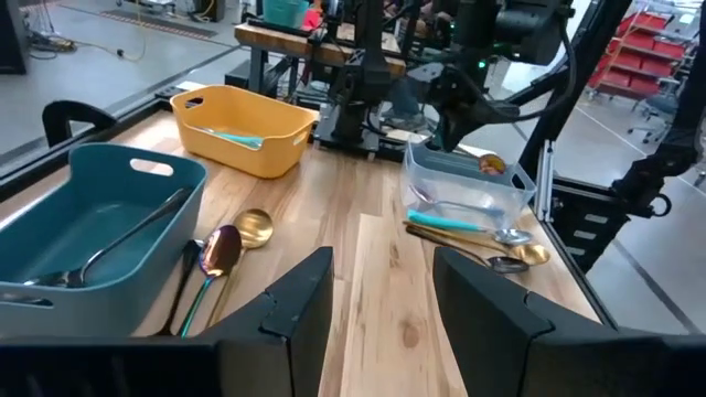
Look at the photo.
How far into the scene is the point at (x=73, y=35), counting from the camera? Approximately 3.51 m
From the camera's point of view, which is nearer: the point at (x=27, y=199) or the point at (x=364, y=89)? The point at (x=27, y=199)
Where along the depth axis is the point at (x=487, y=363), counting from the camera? Approximately 0.07 m
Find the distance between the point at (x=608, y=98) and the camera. Approximately 5.54 m
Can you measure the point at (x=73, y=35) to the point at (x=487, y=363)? Approximately 4.75 m
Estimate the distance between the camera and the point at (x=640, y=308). Approximately 1.94 m
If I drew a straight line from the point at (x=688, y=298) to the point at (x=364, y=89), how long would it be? Approximately 2.58 m
